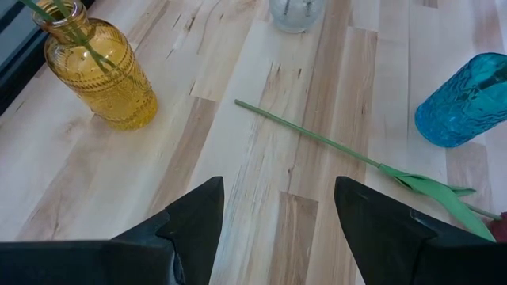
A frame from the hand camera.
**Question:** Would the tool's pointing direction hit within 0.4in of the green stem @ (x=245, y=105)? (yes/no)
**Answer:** No

